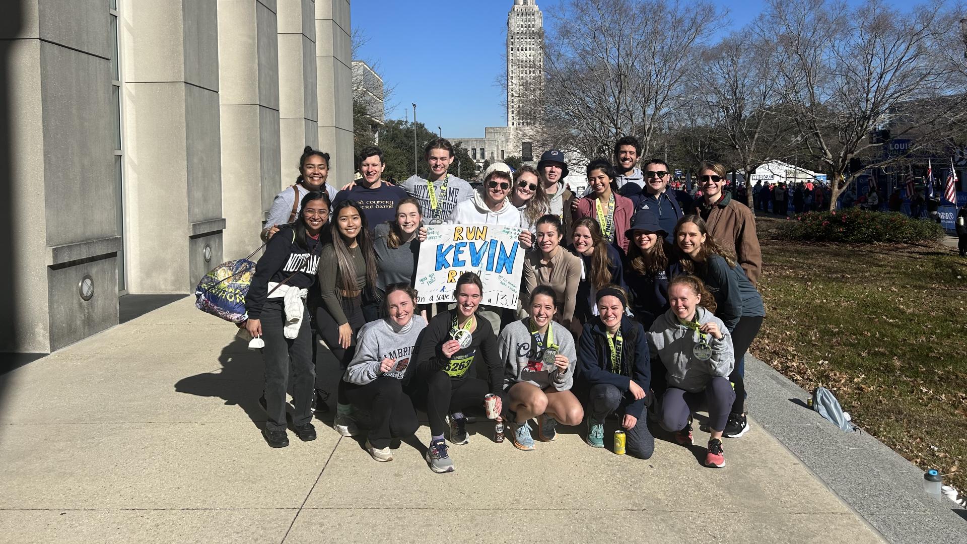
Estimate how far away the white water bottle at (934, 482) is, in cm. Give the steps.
Endpoints: (934, 468), (934, 498)
True size ~ 18.3 cm
Size in the image = 498 - 468 = 30 px
Focal length ~ 820 px
Distance from the camera = focal length * true size / size in the image = 820 * 18.3 / 30 = 500.2 cm
